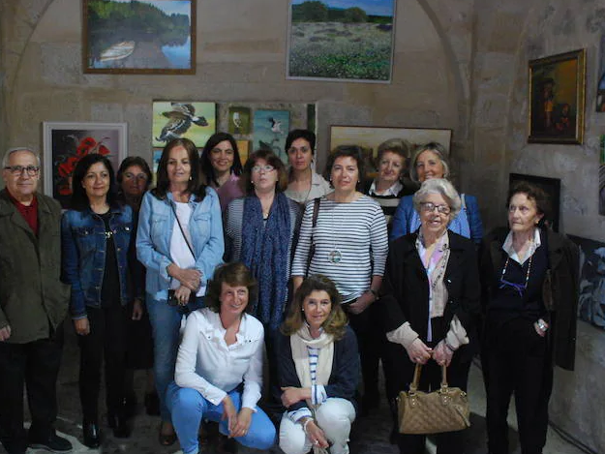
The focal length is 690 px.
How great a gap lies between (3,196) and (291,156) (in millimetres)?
1833

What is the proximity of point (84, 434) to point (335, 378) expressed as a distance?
1574 millimetres

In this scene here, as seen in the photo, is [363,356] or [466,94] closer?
[363,356]

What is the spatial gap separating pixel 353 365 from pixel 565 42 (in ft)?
9.21

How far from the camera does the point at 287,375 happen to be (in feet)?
12.5

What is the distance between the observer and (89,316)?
3.96m

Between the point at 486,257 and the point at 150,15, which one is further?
the point at 150,15

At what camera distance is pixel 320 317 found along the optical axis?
372 cm

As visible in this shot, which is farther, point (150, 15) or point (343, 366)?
point (150, 15)

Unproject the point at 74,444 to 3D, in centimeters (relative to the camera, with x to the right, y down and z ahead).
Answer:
(-139, 132, 413)

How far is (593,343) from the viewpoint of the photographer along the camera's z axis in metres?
4.26

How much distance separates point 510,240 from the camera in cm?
387

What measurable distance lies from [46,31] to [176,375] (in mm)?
3527

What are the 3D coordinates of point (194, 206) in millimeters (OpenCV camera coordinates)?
(-634, -119, 4022)

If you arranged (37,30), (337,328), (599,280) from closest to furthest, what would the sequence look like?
(337,328), (599,280), (37,30)

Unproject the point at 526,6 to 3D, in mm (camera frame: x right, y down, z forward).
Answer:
(1716, -1696, 5403)

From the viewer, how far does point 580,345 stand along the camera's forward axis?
438 centimetres

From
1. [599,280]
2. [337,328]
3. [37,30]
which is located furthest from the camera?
[37,30]

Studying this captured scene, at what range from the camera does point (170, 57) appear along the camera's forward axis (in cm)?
593

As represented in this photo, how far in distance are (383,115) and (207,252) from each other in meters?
2.79

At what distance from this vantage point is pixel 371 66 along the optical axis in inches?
242

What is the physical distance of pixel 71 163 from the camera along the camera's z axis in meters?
5.92

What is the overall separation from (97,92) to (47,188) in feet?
3.07
